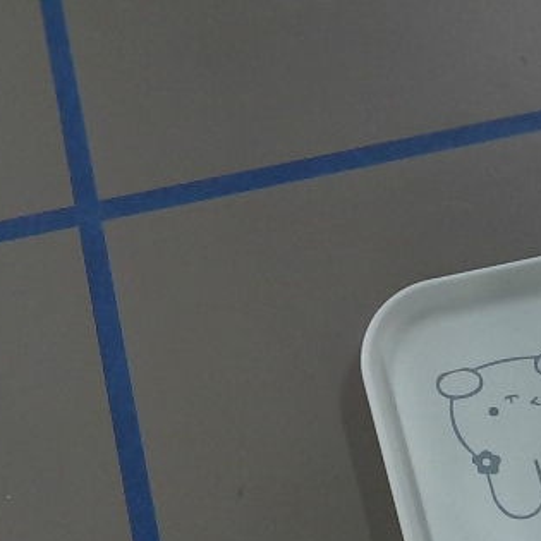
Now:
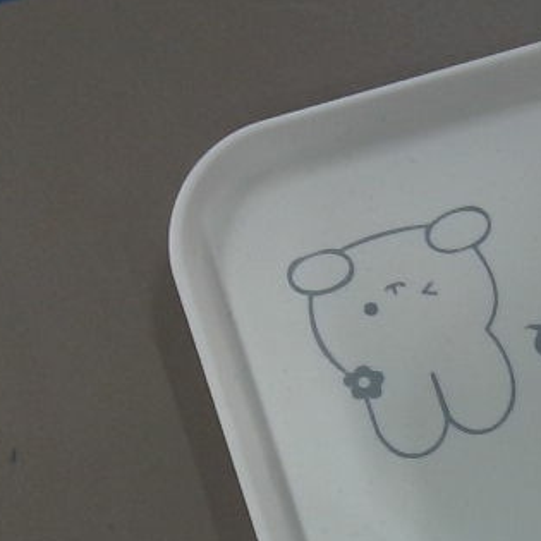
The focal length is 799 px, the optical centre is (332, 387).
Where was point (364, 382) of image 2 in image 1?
[487, 462]
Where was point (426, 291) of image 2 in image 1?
[533, 402]
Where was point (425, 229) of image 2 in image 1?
[534, 359]
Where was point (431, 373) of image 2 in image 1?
[535, 460]
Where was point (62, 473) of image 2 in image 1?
[272, 507]
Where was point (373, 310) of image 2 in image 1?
[495, 412]
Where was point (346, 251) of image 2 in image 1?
[477, 370]
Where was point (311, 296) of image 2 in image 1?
[452, 399]
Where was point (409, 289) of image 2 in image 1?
[521, 400]
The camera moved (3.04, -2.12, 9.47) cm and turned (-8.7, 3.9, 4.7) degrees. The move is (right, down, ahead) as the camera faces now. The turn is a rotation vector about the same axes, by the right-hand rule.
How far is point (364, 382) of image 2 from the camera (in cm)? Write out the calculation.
Match in image 1: (487, 462)
Lens distortion: small
Corrected for the turn = (487, 462) rotated by (8.7, -3.9, -4.7) degrees = (432, 330)
Parallax in x = 432 − 364 = 68 px
Pixels from centre = 432 − 332 = 100 px
Depth = (focal length × move right − pixels from centre × move ahead) / parallax = (799 × 3.04 − 100 × 9.47) / 68 = (2428.96 − 947) / 68 = 1481.96 / 68 = 21.8 cm
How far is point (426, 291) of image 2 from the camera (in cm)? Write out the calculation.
Match in image 1: (533, 402)
Lens distortion: small
Corrected for the turn = (533, 402) rotated by (8.7, -3.9, -4.7) degrees = (473, 266)
Parallax in x = 473 − 426 = 47 px
Pixels from centre = 473 − 332 = 141 px
Depth = (focal length × move right − pixels from centre × move ahead) / parallax = (799 × 3.04 − 141 × 9.47) / 47 = (2428.96 − 1335.27) / 47 = 1093.69 / 47 = 23.3 cm
